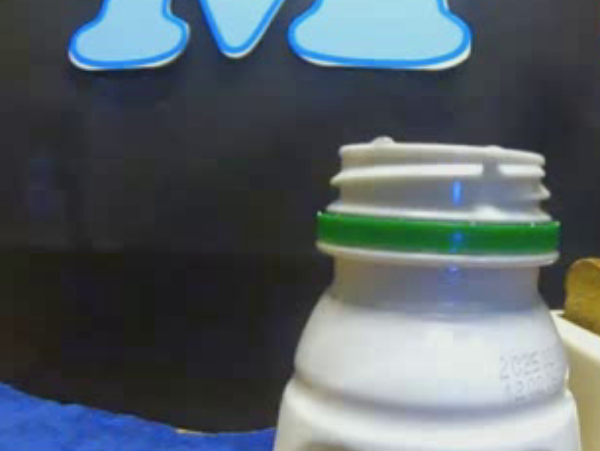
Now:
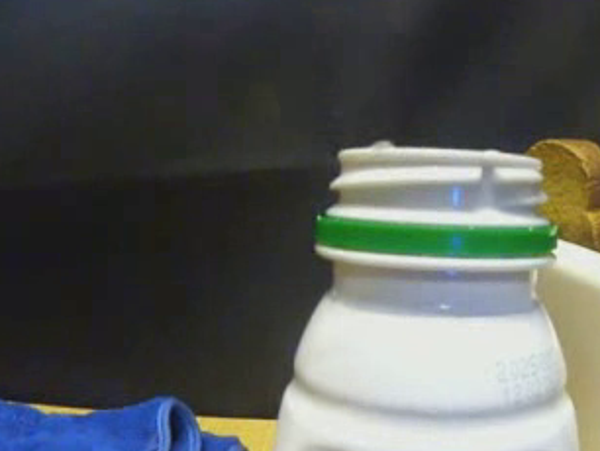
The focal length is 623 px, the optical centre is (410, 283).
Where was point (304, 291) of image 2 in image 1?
hidden
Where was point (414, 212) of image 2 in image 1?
moved
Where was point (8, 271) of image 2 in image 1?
[152, 315]
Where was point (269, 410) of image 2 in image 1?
hidden
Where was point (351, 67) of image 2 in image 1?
hidden
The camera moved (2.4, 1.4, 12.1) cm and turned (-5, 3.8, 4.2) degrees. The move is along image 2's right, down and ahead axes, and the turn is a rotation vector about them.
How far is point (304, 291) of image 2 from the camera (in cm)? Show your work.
Match in image 1: hidden, so can't triangulate
Depth by eye ≈ 39.7 cm
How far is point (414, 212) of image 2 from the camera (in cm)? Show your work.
Match in image 1: it moved, so can't triangulate
Depth by eye ≈ 8.4 cm
